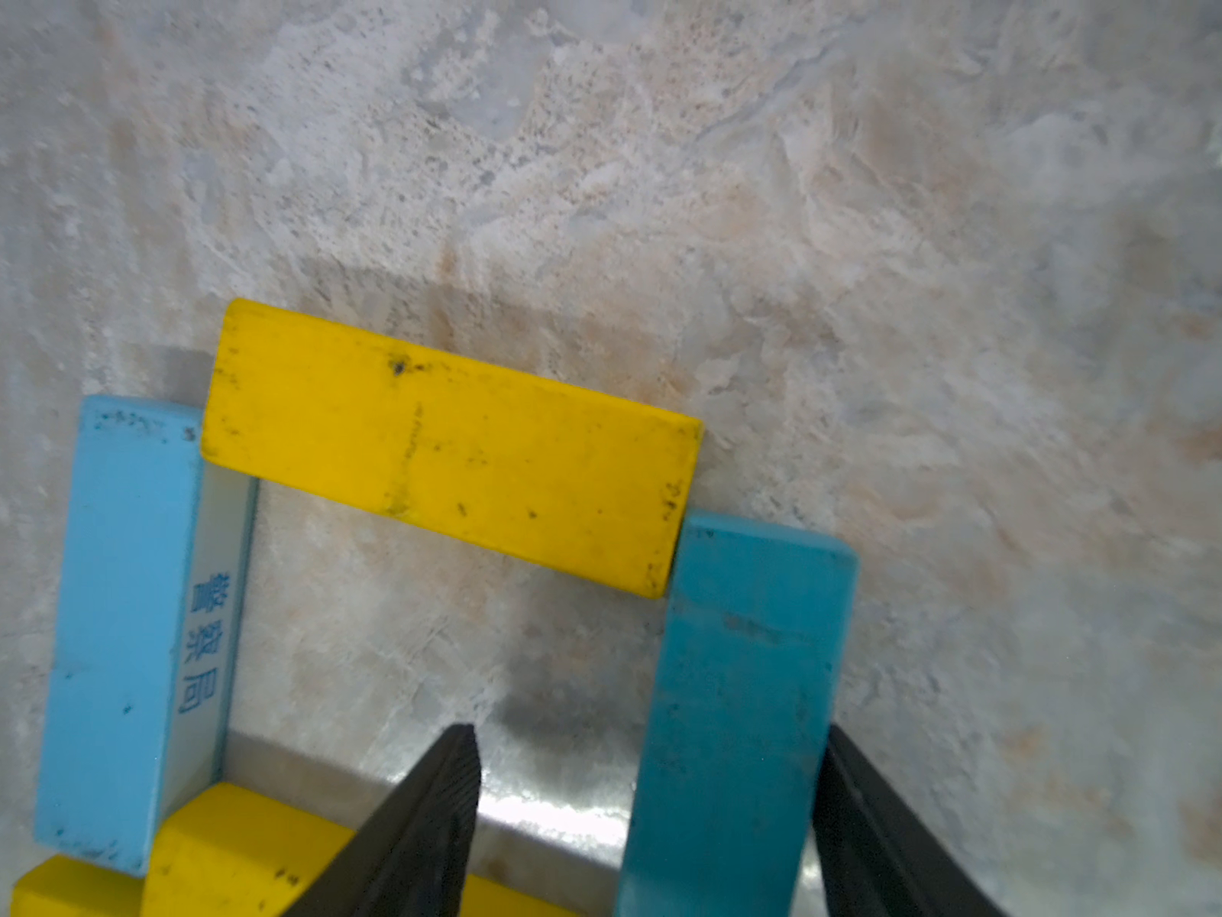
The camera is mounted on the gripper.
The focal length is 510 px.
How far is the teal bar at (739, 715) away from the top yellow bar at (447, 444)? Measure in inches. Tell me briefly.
Looks like 2.6 inches.

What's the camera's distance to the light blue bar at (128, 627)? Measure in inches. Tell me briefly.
Maybe 4.0 inches.

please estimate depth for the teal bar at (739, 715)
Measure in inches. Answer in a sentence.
It's about 3.4 inches away.

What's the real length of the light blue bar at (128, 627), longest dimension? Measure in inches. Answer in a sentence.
It's about 3.5 inches long.

